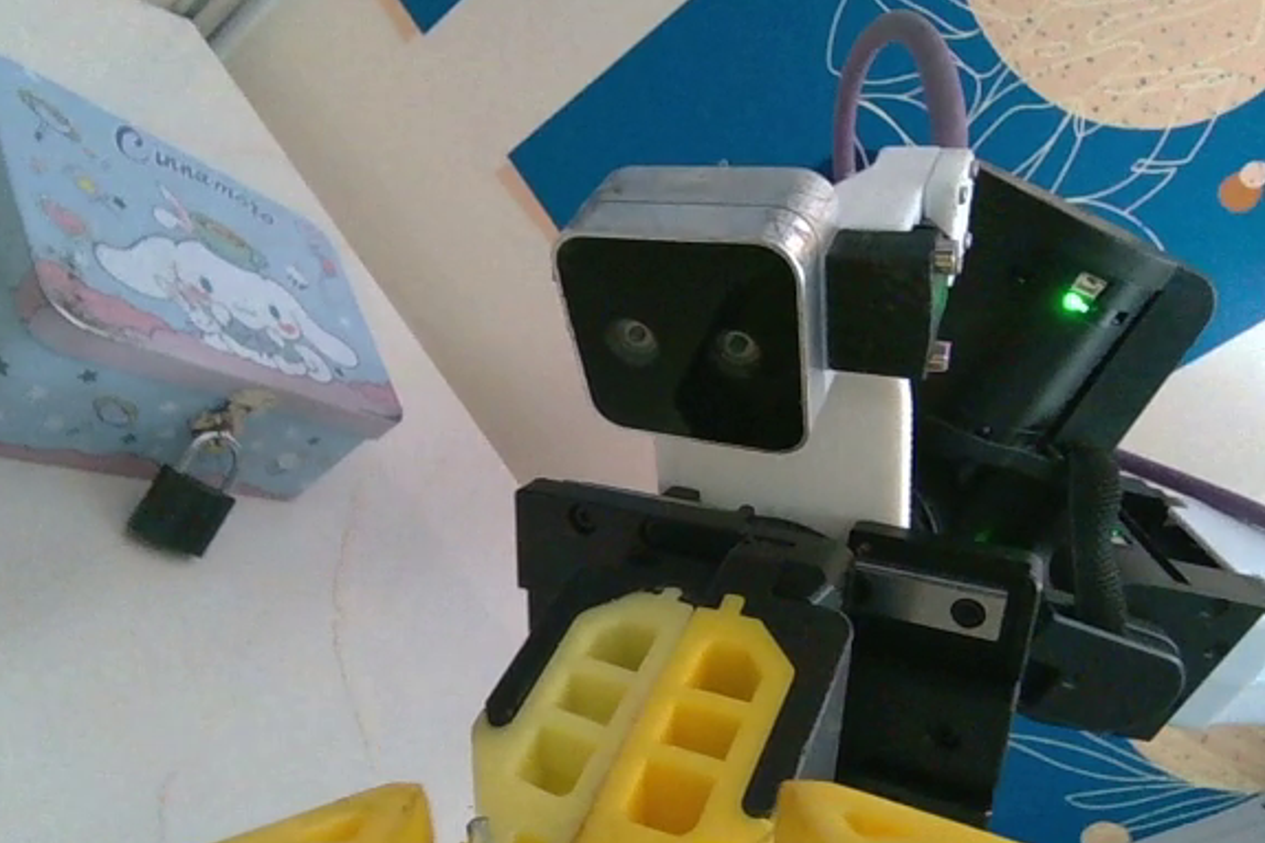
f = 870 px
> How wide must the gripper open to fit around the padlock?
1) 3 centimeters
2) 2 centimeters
1
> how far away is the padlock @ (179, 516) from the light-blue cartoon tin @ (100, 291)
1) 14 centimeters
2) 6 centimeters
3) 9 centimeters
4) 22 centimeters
3
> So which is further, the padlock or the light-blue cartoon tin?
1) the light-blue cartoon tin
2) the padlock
2
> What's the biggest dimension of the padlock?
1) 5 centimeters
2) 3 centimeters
1
